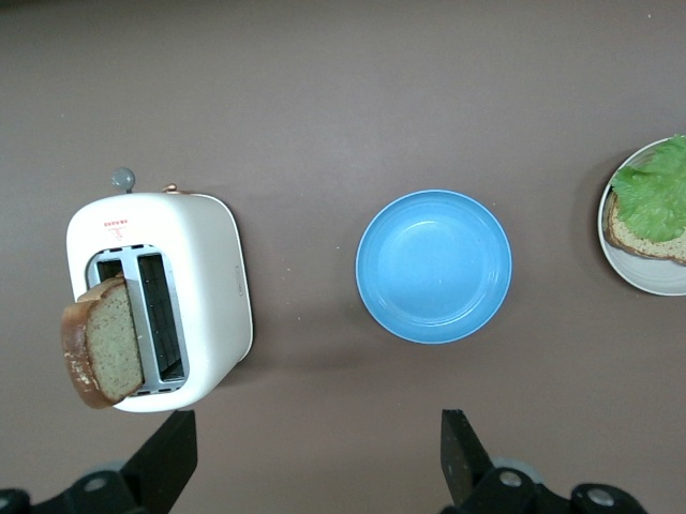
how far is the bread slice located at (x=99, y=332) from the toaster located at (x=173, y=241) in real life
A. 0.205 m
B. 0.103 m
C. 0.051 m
B. 0.103 m
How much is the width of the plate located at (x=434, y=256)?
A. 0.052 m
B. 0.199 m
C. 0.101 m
B. 0.199 m
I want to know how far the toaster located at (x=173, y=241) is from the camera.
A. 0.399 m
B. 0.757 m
A. 0.399 m
